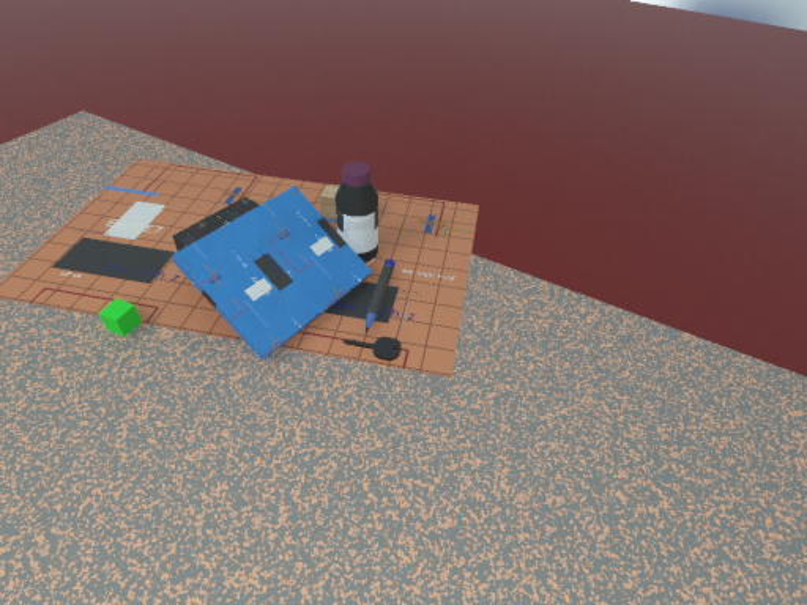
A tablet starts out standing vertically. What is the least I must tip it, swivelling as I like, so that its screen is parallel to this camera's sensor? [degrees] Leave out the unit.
44
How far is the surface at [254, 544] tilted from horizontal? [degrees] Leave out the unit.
0
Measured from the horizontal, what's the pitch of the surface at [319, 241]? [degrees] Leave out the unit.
30
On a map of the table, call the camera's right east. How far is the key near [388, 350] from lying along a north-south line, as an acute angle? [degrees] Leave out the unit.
81
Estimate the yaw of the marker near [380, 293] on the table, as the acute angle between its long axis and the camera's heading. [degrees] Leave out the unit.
10
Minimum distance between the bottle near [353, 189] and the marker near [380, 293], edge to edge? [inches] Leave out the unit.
0.8
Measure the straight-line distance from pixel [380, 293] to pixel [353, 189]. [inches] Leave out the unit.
4.5
